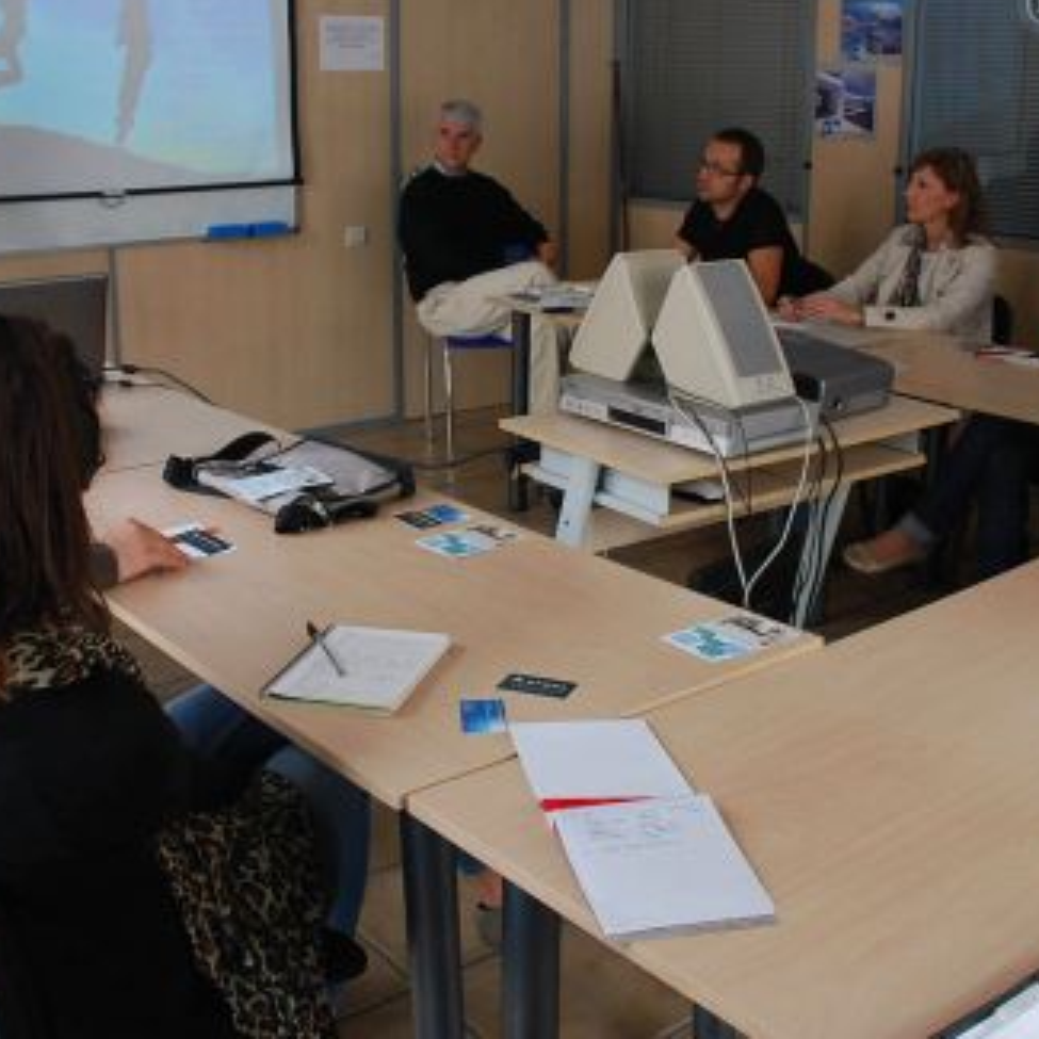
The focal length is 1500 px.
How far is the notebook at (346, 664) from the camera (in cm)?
196.4
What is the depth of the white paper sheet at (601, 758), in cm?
171.4
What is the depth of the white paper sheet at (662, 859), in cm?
148.6
